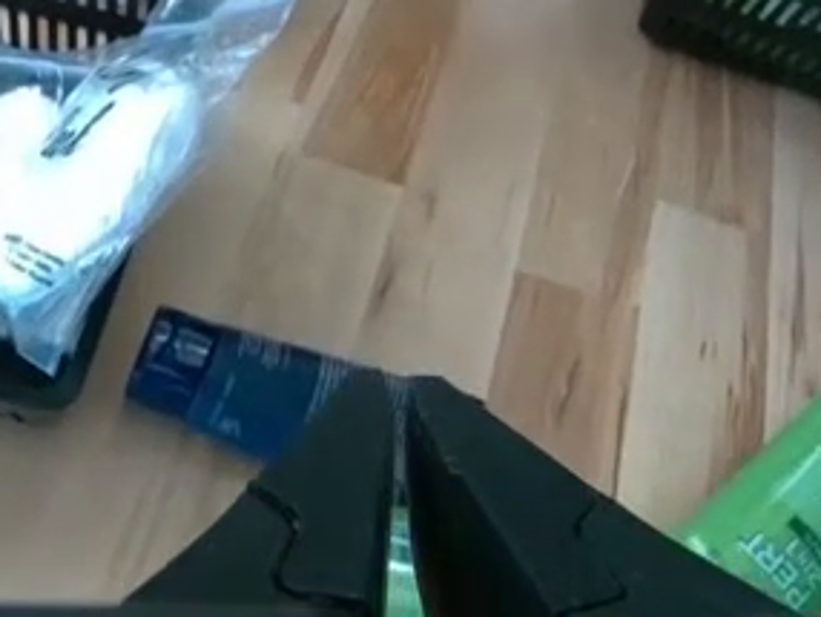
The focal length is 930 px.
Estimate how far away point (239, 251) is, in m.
0.307
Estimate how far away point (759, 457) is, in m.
0.272
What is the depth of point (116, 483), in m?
0.261
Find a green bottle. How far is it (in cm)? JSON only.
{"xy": [816, 500], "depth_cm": 25.7}
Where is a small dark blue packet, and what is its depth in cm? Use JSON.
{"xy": [231, 380], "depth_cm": 25.7}
